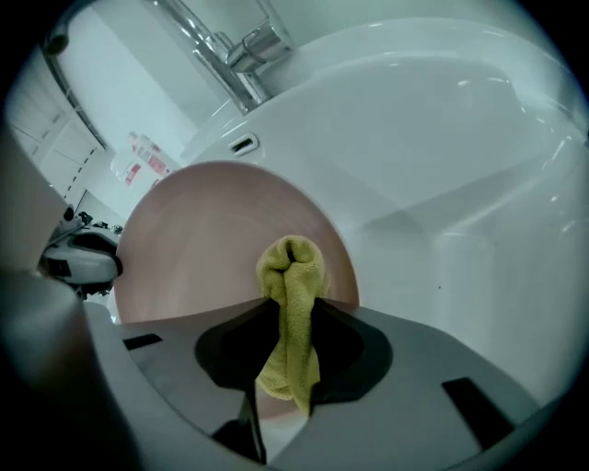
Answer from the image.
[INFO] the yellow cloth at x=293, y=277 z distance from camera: 0.093 m
